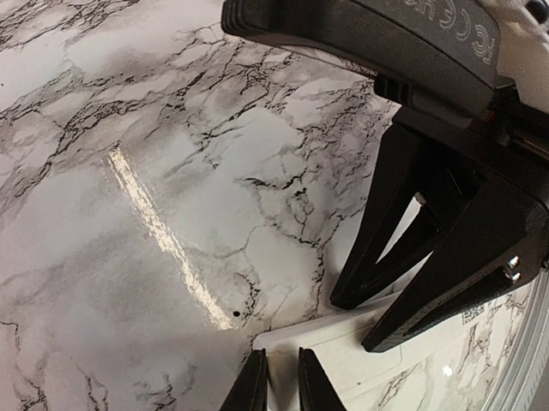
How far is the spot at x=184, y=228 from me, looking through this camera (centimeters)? 11.0
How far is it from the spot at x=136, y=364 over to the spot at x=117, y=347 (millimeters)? 10
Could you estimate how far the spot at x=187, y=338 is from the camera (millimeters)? 101
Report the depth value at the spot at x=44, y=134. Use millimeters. 93
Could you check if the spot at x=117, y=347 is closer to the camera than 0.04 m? no
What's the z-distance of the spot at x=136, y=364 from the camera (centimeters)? 9.1
